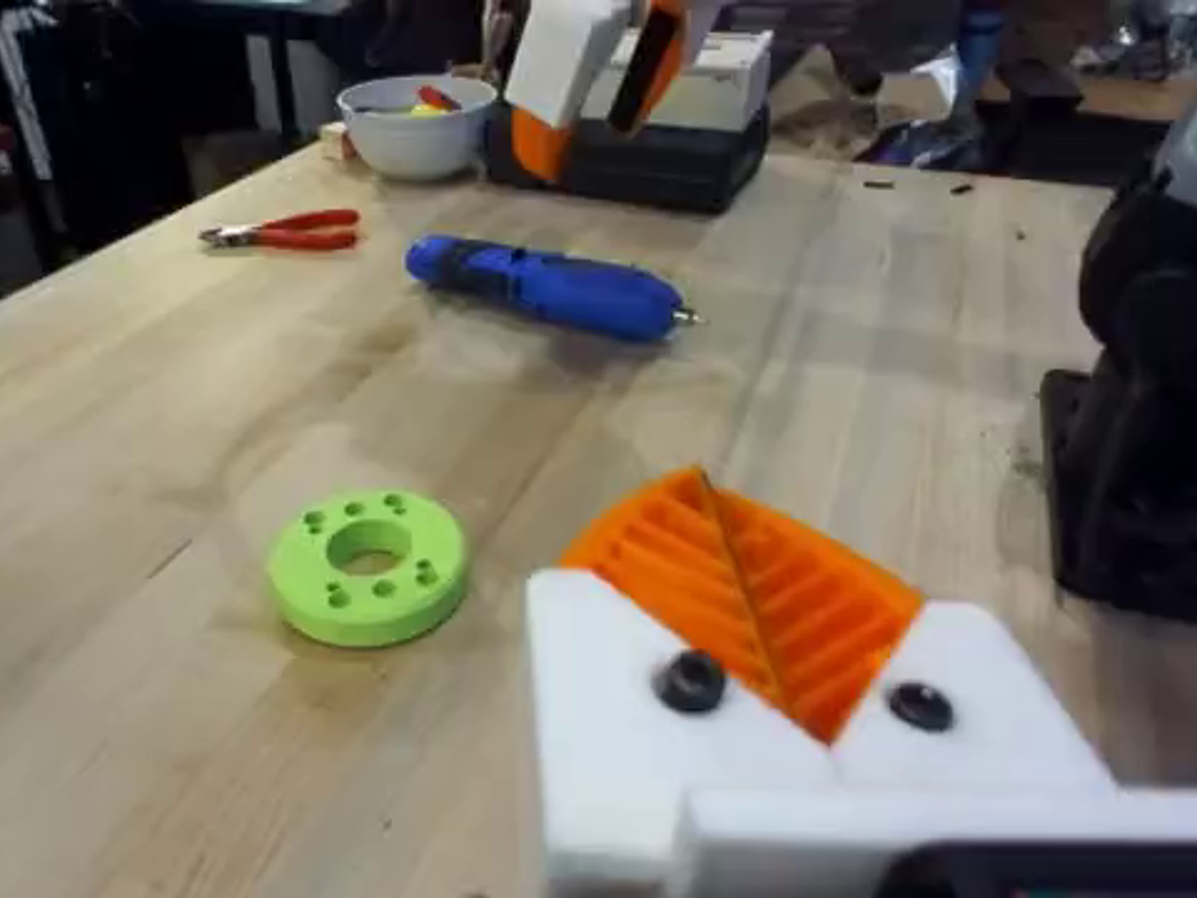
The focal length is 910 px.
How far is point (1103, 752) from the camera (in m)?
0.335
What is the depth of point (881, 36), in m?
1.564
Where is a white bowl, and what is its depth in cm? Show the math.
Pixel: (422, 148)
Edges: (347, 127), (482, 127)
Size in the image = 482 - 347 = 135 px
Actual size ≈ 12.5 cm
Distance = focal length * actual size / size in the image = 910 * 12.5 / 135 = 84.3 cm
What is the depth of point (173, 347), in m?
0.616
